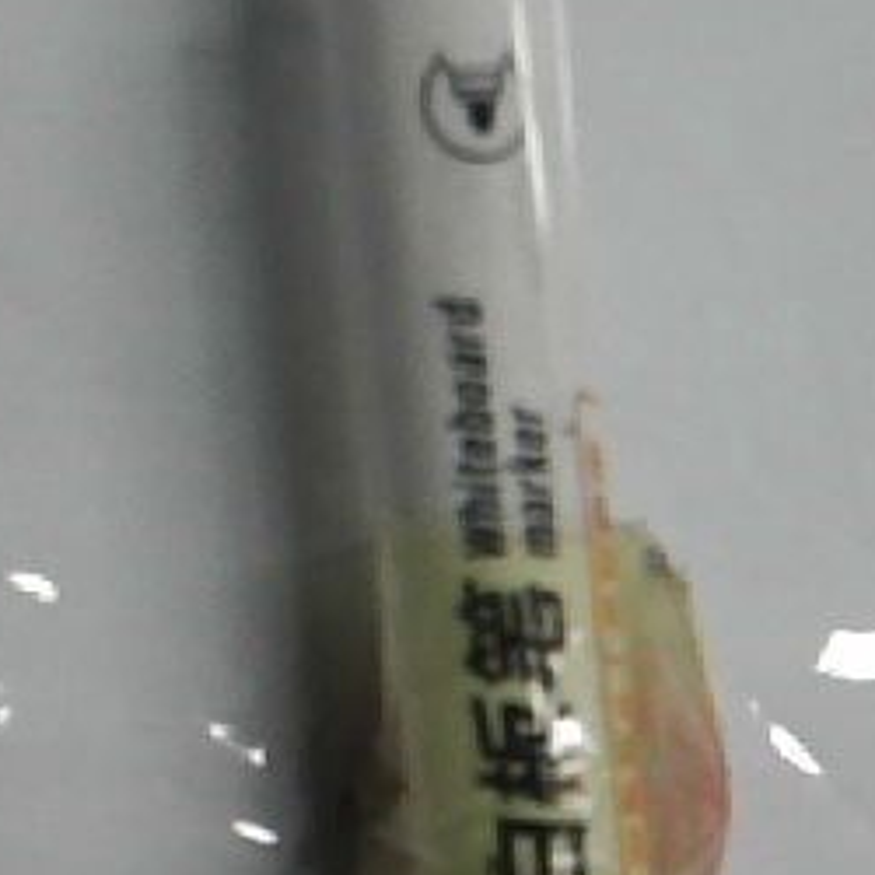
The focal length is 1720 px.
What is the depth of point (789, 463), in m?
0.144
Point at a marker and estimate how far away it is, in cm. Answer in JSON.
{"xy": [512, 827], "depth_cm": 11.1}
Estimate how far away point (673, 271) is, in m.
0.138
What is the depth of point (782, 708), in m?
0.146
